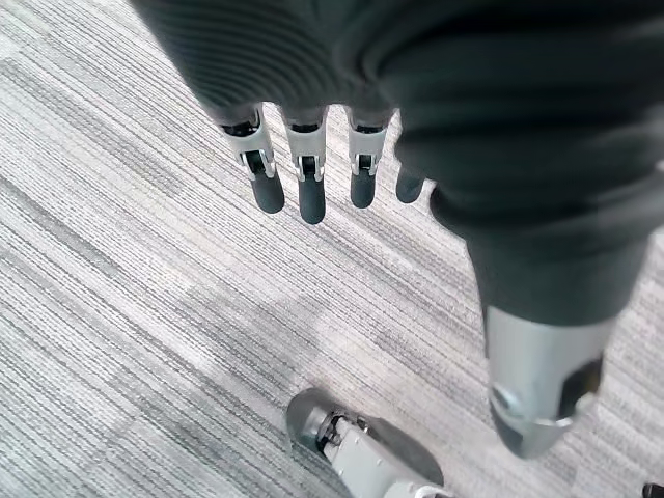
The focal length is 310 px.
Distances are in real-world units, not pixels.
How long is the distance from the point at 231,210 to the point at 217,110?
1.182 feet

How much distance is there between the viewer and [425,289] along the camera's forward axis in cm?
43.3

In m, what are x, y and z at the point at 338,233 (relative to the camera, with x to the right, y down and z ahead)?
(-0.002, -0.036, 0.443)

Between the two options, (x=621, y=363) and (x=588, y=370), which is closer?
(x=588, y=370)

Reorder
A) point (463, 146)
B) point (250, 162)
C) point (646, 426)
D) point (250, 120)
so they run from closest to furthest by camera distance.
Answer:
point (463, 146) → point (250, 120) → point (250, 162) → point (646, 426)

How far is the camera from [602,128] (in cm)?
4.3

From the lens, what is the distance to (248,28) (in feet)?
0.200

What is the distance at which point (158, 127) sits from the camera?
0.448 m

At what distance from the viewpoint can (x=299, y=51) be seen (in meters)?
0.065

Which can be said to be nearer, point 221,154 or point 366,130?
point 366,130

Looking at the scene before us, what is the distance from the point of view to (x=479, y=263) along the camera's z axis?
63 mm

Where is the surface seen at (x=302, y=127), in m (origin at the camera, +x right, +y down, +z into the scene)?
(-0.014, -0.049, 0.116)

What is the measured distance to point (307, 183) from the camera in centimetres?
15.7

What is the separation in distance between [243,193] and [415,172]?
1.371ft

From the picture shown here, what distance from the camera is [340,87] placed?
74 millimetres

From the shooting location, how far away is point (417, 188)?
15.6cm

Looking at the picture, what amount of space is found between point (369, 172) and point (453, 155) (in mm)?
123

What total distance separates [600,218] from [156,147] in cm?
51.6

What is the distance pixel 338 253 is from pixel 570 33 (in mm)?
398

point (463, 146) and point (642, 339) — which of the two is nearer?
point (463, 146)

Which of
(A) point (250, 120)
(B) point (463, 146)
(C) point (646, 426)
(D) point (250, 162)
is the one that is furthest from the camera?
(C) point (646, 426)

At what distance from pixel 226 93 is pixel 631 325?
60.8 cm

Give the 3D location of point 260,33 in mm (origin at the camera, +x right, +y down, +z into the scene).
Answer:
(-16, -45, 62)
